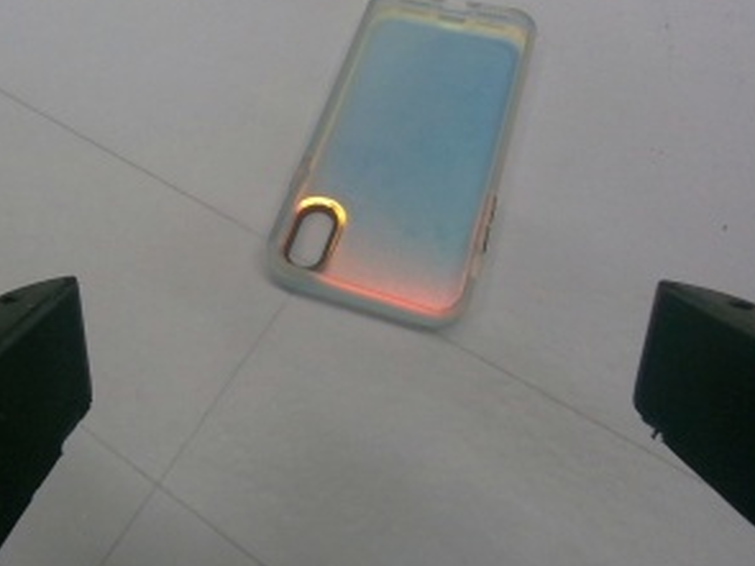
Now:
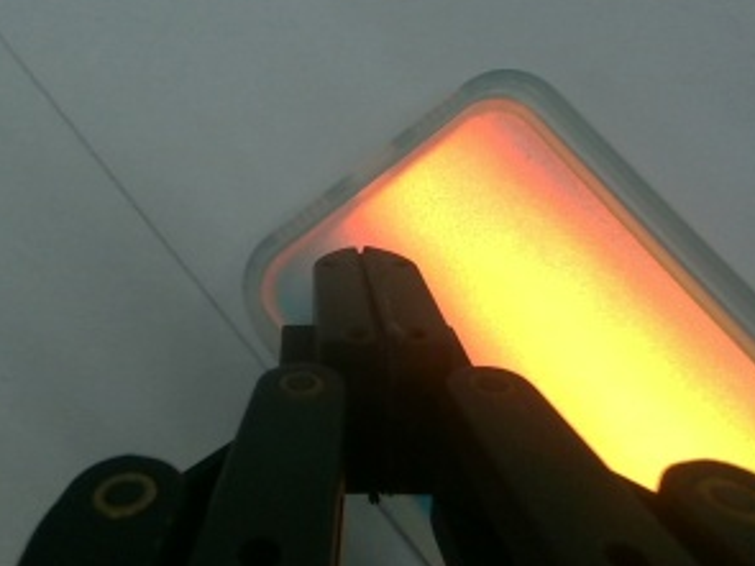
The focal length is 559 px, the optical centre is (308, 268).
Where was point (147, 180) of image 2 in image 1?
[13, 89]
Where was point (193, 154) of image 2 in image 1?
[34, 74]
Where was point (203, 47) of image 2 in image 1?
[32, 33]
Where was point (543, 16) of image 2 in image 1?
out of view
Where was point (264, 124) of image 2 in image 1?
[66, 54]
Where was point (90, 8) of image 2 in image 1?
out of view
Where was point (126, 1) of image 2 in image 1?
out of view
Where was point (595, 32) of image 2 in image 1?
out of view
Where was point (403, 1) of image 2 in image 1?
out of view
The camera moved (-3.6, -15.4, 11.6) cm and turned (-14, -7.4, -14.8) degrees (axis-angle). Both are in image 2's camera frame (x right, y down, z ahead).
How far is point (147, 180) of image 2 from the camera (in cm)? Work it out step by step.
In image 1: (13, 89)
Lens distortion: small
With the camera's turn undone = (13, 89) rotated by (14, 7.4, 14.8) degrees = (144, -131)
Shift in y = -131 - 180 = -311 px
Pixels from centre = -131 - 268 = -399 px
Depth = (focal length * move down - pixels from centre * move ahead) / shift = (559 * (-15.4) - (-399) * 11.6) / (-311) = (-8608.6 - (-4628.4)) / (-311) = -3980.2 / (-311) = 12.8 cm
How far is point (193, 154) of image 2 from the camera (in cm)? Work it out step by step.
In image 1: (34, 74)
Lens distortion: small
With the camera's turn undone = (34, 74) rotated by (14, 7.4, 14.8) degrees = (168, -144)
Shift in y = -144 - 154 = -298 px
Pixels from centre = -144 - 268 = -412 px
Depth = (focal length * move down - pixels from centre * move ahead) / shift = (559 * (-15.4) - (-412) * 11.6) / (-298) = (-8608.6 - (-4779.2)) / (-298) = -3829.4 / (-298) = 12.9 cm
